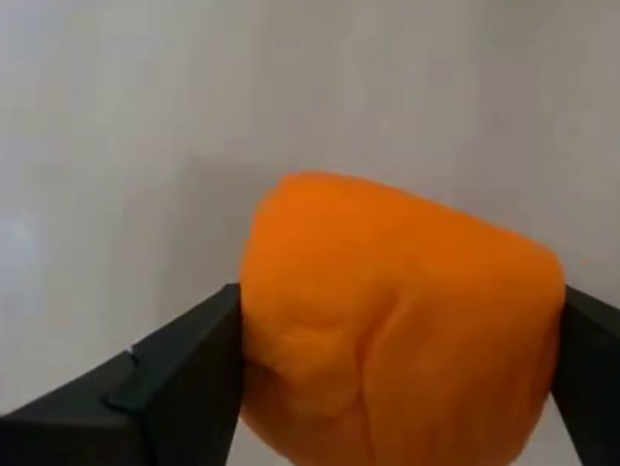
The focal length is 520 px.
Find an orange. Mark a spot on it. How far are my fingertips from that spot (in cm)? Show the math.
Where the fingertips would meet: pixel (399, 303), depth ≈ 10.9 cm
Orange: pixel (403, 298), depth ≈ 8.4 cm
Ahead = object depth - fingertip depth = 8.4 - 10.9 = -2.5 cm
Right of the fingertips ≈ -0.2 cm
Down from the fingertips ≈ -0.5 cm
Straight-line distance = √(ahead² + right² + down²) = √((-2.5)² + (-0.2)² + (-0.5)²) = 2.6 cm
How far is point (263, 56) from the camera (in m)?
0.172
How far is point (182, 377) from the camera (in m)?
0.070
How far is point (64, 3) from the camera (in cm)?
18.9
